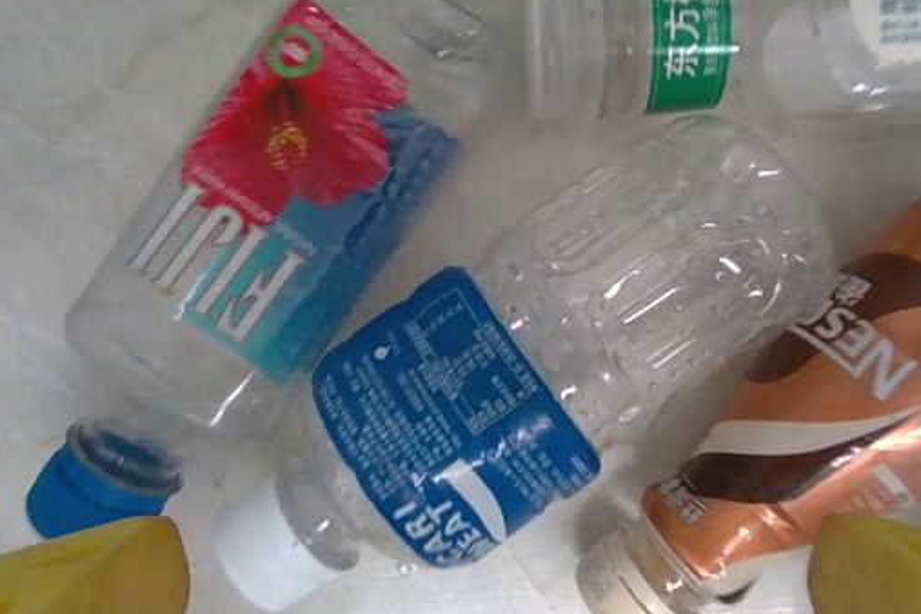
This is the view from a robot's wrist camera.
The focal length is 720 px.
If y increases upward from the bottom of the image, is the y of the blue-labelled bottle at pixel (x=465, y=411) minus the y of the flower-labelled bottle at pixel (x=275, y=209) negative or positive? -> negative
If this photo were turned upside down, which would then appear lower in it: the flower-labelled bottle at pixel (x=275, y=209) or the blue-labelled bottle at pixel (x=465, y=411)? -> the flower-labelled bottle
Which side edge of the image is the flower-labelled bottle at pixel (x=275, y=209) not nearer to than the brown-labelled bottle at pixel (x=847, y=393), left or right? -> right
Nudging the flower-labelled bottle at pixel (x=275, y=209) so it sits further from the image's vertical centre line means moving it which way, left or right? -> left
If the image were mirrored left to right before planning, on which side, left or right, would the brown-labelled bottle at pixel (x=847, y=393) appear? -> left
